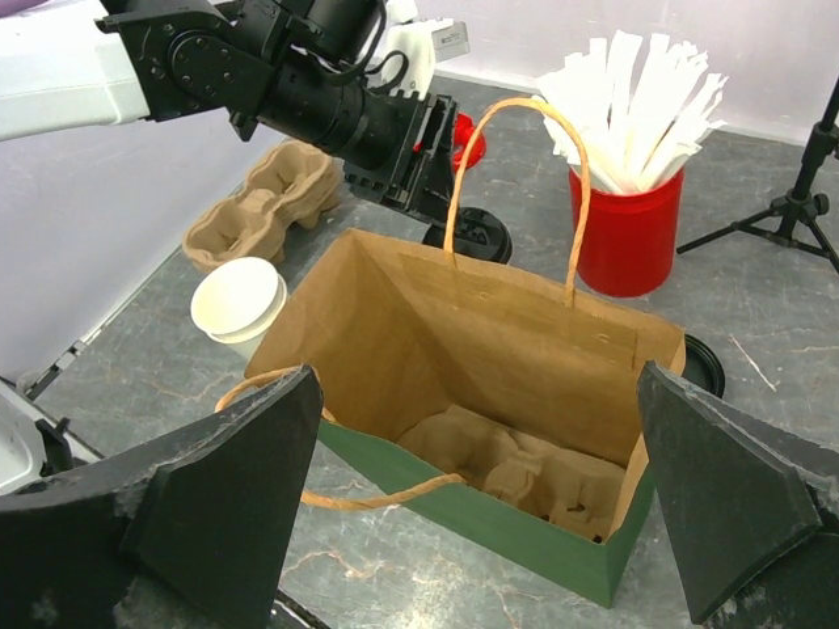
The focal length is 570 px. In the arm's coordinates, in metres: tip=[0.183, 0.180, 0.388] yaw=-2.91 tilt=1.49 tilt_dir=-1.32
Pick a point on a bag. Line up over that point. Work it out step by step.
Bag: pixel (450, 341)
Where the gripper would land: (564, 576)
Gap right in the picture ≈ -0.067 m
Gap up in the picture ≈ 0.155 m
Picture right, in the arm's axes = (cos(yaw), sin(yaw)) = (cos(-2.91), sin(-2.91)) = (-0.973, -0.230)
Picture up, in the arm's axes = (-sin(yaw), cos(yaw)) = (0.230, -0.973)
Move = gap right · picture right + gap up · picture up = -0.067 · (-0.973, -0.230) + 0.155 · (0.230, -0.973) = (0.101, -0.135) m
Goal = tip + move = (0.183, 0.180) + (0.101, -0.135) = (0.284, 0.045) m
Distance to move = √(0.101² + (-0.135)²) = 0.169 m
Lined up before moving (within 0.02 m)? 0.169 ≥ 0.02, so no
